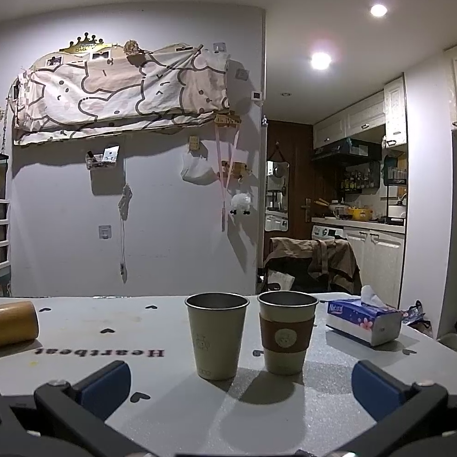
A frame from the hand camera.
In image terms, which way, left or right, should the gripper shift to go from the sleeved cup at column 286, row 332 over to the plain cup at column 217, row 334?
left
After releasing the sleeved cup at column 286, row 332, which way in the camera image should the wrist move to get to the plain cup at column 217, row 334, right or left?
left
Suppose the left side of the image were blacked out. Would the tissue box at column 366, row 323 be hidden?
no
